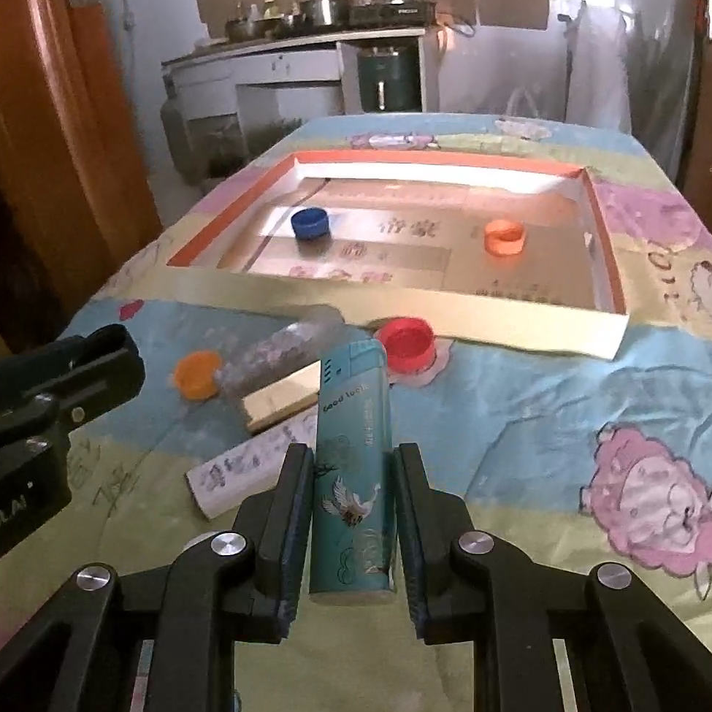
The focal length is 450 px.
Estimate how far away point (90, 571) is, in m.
0.065
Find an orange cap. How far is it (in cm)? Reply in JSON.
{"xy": [197, 374], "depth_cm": 24.4}
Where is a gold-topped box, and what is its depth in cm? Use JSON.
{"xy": [285, 399], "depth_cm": 21.8}
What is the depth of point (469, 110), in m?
1.931
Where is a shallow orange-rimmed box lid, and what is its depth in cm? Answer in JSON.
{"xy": [555, 337], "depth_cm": 23.0}
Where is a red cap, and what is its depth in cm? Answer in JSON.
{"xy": [409, 345], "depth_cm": 24.3}
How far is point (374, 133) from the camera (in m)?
0.591
